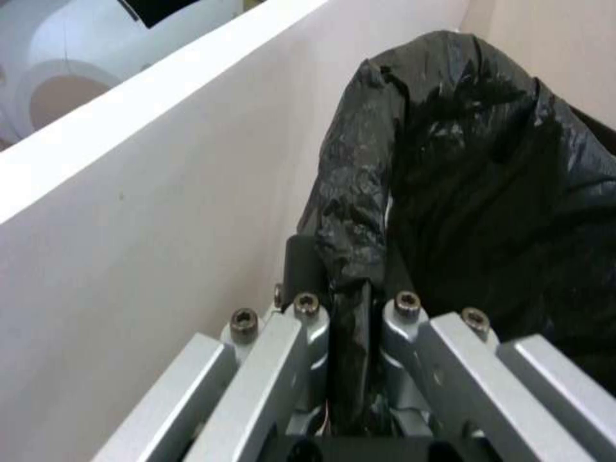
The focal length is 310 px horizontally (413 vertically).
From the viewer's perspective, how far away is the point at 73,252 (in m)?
0.151

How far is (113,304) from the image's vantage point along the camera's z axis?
7.54 inches

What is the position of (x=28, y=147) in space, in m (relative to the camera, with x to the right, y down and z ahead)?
(-0.120, -0.027, 0.133)

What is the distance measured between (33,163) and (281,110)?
174 mm

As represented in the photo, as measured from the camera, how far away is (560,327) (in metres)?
0.192

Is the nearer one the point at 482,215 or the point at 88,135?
the point at 88,135

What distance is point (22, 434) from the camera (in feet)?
0.567

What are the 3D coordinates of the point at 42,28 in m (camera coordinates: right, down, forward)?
(-0.400, -0.228, 0.466)

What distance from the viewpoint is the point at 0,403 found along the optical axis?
153mm

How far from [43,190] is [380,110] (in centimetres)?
14.1

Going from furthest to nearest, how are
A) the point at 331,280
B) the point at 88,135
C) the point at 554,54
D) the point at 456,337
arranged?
the point at 554,54, the point at 88,135, the point at 331,280, the point at 456,337

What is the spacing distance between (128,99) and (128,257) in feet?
0.228

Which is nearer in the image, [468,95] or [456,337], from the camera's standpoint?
[456,337]

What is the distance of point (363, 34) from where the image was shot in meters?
0.352

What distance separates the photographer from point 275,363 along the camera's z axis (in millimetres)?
78

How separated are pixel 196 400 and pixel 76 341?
150 millimetres

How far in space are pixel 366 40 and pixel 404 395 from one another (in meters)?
0.338

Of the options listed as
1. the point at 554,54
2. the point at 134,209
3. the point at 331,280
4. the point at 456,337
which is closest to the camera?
the point at 456,337

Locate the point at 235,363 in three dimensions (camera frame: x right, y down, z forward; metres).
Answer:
(-0.020, 0.028, 0.088)

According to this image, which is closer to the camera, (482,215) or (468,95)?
(468,95)

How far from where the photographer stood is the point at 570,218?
0.177m

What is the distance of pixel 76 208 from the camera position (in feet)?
0.465

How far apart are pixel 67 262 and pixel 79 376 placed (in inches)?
2.94
